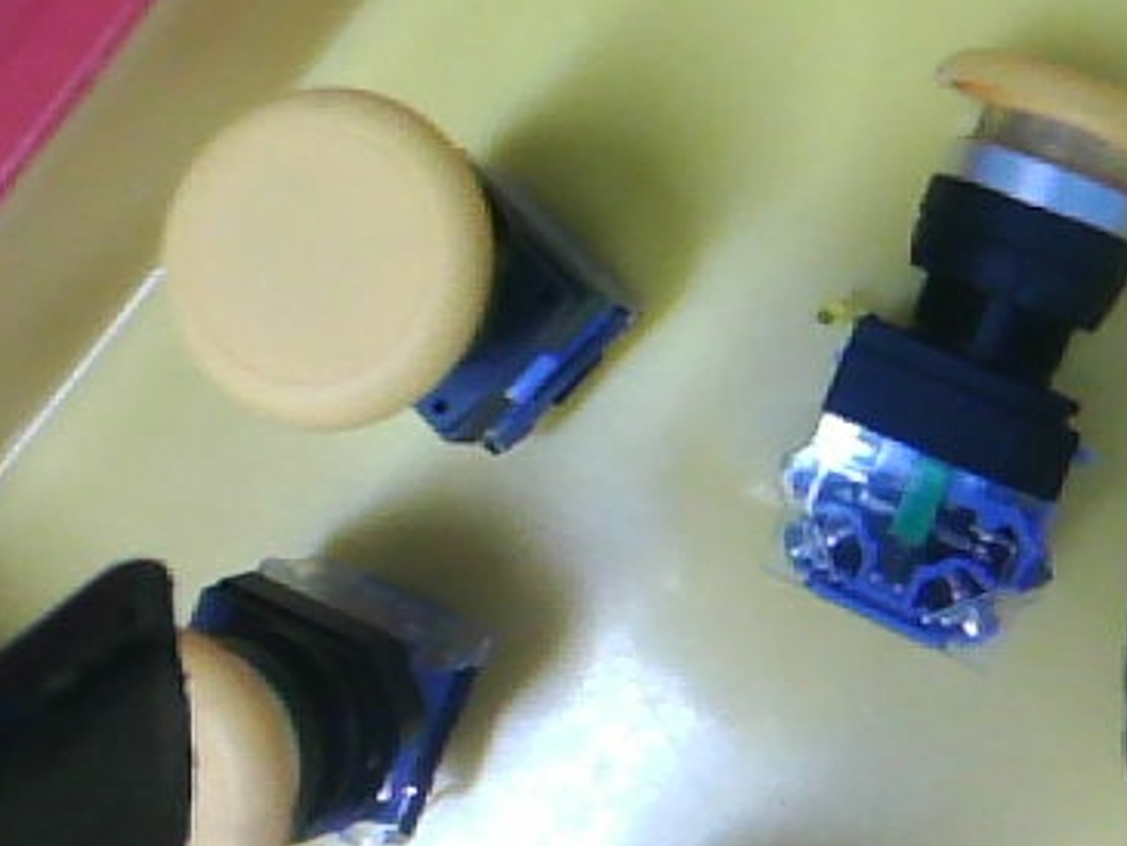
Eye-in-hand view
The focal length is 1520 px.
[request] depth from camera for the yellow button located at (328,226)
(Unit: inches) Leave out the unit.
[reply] 6.5
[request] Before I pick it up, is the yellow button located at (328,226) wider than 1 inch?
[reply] yes
